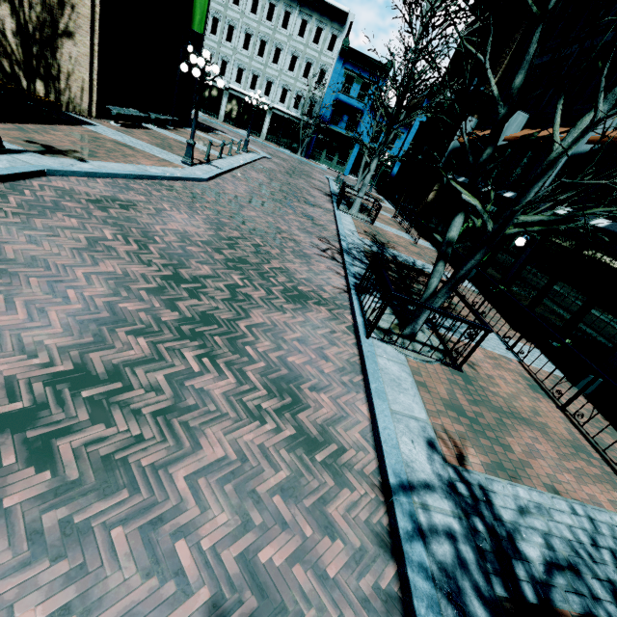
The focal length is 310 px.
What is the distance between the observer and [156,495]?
2.56 m

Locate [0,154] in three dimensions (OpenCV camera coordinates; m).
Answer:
(-6.51, -3.25, 6.52)

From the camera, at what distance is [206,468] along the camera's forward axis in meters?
2.89

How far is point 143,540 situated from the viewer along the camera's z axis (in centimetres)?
229

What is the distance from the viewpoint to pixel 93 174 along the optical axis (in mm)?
7727

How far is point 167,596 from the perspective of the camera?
2094 mm

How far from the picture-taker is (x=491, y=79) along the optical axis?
4.94 metres

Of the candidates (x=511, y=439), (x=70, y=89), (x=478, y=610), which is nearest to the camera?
(x=478, y=610)

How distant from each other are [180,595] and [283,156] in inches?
1264

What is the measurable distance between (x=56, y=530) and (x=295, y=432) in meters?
2.16

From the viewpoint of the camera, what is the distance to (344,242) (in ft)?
35.7

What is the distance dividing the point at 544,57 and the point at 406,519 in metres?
20.5

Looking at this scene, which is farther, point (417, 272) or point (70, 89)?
point (70, 89)

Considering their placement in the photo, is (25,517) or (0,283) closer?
(25,517)

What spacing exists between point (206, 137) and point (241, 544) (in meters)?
22.7

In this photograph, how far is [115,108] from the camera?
1309 cm

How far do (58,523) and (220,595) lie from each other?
1.26m

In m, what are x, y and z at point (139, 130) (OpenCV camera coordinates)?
(-7.71, -8.11, 14.06)

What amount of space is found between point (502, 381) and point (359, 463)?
14.8 feet

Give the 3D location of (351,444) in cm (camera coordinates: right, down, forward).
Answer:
(52, 166, 374)

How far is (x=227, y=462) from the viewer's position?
3008mm

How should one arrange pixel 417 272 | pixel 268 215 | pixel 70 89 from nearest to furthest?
pixel 417 272 < pixel 268 215 < pixel 70 89

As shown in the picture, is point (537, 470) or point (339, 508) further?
point (537, 470)
